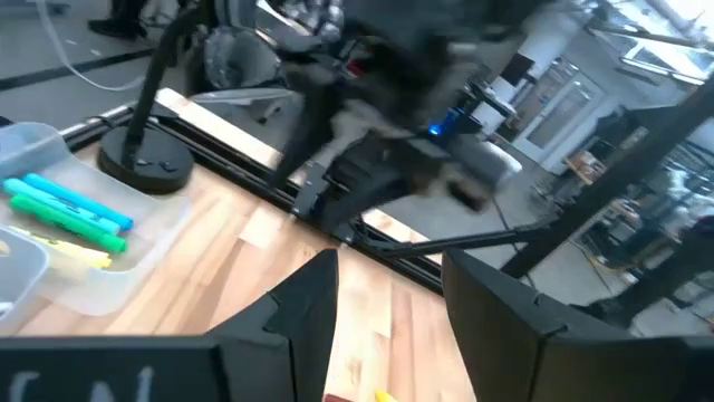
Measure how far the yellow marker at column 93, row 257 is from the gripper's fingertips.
~41.9 cm

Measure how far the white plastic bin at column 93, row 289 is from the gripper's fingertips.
~40.0 cm

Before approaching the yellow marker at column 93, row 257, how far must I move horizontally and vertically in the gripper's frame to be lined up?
30.5 cm left; 13.4 cm down

